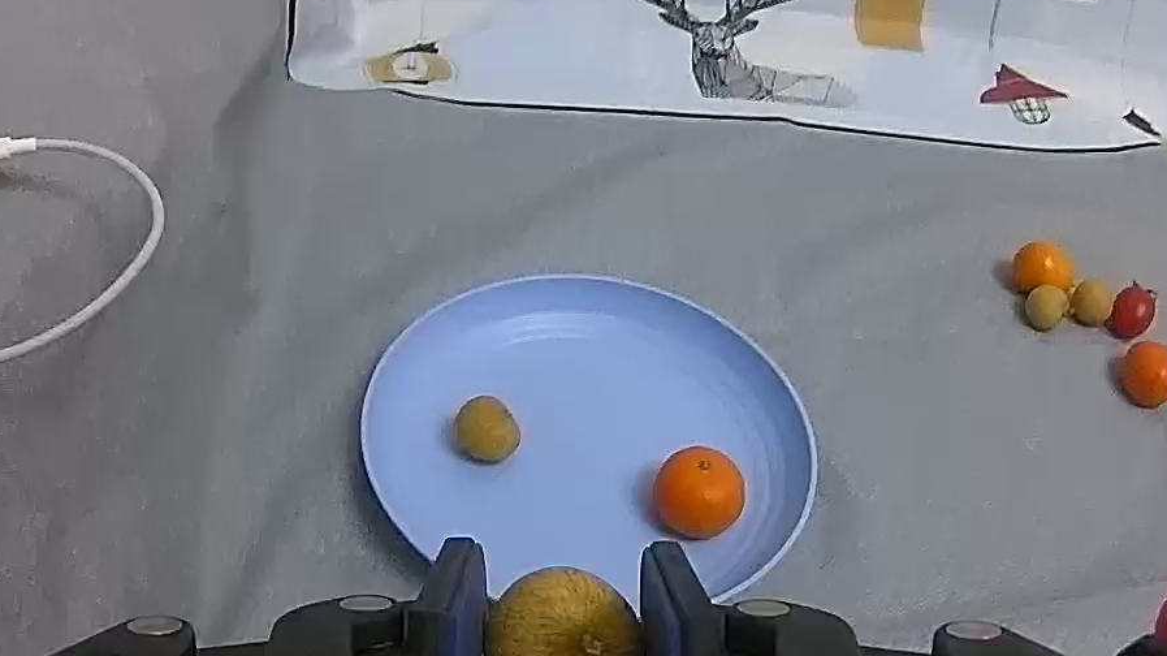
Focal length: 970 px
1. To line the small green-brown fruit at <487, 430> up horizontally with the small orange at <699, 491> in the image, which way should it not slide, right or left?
left
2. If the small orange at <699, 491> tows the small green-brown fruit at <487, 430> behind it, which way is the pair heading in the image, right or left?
right
